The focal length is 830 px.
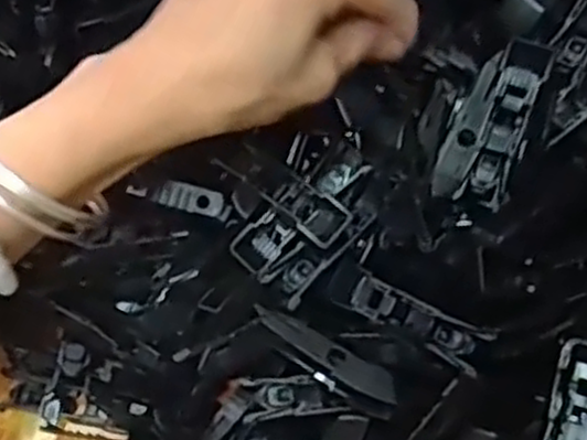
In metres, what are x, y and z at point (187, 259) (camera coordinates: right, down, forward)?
(-0.048, 0.018, 0.365)

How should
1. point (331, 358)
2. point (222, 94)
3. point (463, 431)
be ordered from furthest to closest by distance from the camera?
point (463, 431)
point (331, 358)
point (222, 94)

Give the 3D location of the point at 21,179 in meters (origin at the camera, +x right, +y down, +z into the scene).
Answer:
(-0.091, -0.014, 0.268)

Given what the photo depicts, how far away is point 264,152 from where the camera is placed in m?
0.362

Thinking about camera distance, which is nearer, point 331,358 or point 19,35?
point 331,358

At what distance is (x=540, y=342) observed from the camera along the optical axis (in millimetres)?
354

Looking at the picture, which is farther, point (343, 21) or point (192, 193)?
point (192, 193)

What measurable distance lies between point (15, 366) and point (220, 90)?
0.596 feet

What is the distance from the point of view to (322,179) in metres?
0.369

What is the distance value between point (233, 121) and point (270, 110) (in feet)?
0.048

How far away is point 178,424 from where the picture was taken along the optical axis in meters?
0.346

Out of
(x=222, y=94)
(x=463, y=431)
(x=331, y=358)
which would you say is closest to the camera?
(x=222, y=94)

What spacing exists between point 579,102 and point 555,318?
0.094 meters

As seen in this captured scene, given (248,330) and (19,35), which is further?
(19,35)

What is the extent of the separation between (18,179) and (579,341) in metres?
0.242

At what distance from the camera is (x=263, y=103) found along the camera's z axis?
29.5 centimetres

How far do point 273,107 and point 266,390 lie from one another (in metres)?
0.128

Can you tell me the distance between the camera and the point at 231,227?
0.363 m

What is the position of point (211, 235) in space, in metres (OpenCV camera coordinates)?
(-0.037, 0.007, 0.364)

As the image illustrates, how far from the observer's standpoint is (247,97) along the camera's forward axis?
290mm

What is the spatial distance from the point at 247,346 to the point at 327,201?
0.226 feet

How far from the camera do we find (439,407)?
0.349m

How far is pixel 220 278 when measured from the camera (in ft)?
1.176
